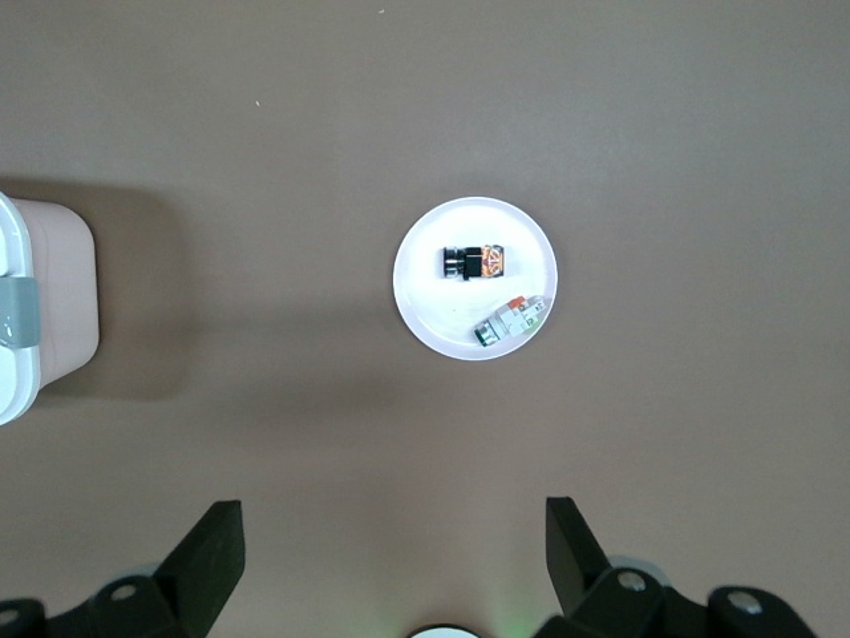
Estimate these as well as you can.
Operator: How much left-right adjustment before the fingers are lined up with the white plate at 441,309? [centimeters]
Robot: Right by 3.1 centimeters.
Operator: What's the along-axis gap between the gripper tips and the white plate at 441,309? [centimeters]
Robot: Approx. 44.3 centimeters.
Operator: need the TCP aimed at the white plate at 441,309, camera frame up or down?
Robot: Up.
